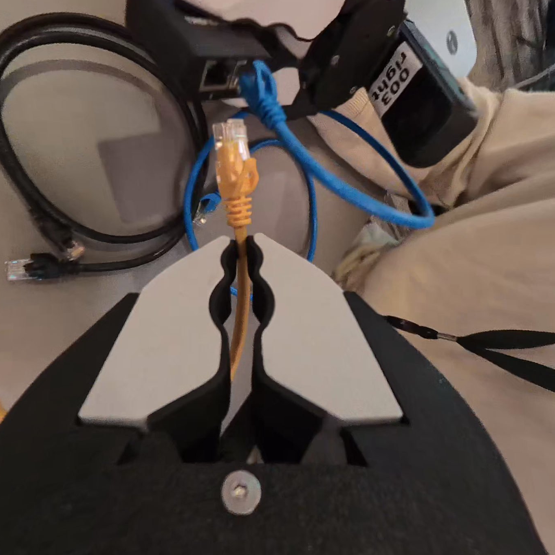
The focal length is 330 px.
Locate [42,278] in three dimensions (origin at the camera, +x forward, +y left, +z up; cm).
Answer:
(19.4, 15.0, -0.1)

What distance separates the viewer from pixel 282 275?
102mm

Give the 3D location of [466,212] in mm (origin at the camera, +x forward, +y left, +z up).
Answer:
(374, -200, 71)

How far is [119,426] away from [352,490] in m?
0.042

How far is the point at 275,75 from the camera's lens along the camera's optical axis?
19.3 cm

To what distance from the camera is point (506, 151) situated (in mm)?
371

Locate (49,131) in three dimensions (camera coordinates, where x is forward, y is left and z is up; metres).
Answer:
(0.196, 0.150, 0.095)

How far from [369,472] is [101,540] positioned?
0.131 ft

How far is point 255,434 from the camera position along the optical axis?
34.5 centimetres

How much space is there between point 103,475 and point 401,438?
0.168ft

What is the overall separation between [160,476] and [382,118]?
0.244 m

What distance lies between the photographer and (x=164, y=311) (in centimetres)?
8.6

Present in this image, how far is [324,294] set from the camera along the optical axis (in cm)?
9.6

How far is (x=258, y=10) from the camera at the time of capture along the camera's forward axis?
15.1 cm

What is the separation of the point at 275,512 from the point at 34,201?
21.4 centimetres

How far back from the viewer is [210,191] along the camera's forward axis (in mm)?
278

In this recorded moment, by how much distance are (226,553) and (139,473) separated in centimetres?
1.7

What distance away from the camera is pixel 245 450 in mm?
339
